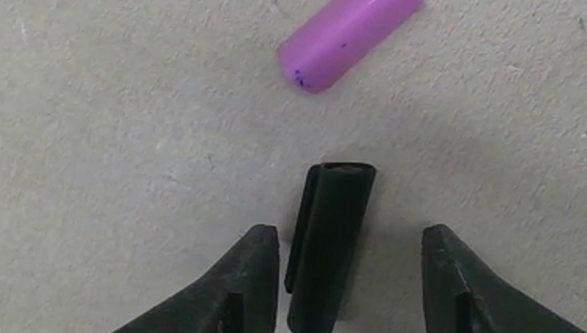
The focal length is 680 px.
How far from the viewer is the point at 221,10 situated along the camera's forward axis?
0.488 feet

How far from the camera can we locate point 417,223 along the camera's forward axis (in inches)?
5.89

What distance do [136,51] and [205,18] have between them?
19 millimetres

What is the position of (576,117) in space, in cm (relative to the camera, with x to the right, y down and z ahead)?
(5.8, -1.0, 13.5)

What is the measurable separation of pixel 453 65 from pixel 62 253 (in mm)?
107

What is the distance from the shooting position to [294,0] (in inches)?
5.67

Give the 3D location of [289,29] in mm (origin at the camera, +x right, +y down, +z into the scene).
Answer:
(-1, -29, 146)

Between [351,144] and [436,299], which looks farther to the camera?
[351,144]

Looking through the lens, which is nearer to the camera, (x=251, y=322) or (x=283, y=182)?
(x=251, y=322)

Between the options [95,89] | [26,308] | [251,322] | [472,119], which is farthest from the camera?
[26,308]

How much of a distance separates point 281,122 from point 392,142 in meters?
0.025

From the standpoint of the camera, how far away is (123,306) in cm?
17.6

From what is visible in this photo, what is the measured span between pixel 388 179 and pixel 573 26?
49 millimetres

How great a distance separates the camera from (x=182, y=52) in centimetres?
15.4

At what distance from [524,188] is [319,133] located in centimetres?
4.6

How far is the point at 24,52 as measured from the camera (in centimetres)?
16.4

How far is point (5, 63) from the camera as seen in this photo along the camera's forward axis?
0.545ft

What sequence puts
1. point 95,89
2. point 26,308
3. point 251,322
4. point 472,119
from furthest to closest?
point 26,308 → point 95,89 → point 472,119 → point 251,322

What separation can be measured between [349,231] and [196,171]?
0.128 feet

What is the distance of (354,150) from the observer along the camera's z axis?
0.489ft

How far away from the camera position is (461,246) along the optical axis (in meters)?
0.126

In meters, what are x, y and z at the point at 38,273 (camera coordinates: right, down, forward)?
(-0.064, 0.027, 0.180)

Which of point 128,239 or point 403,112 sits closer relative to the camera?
point 403,112
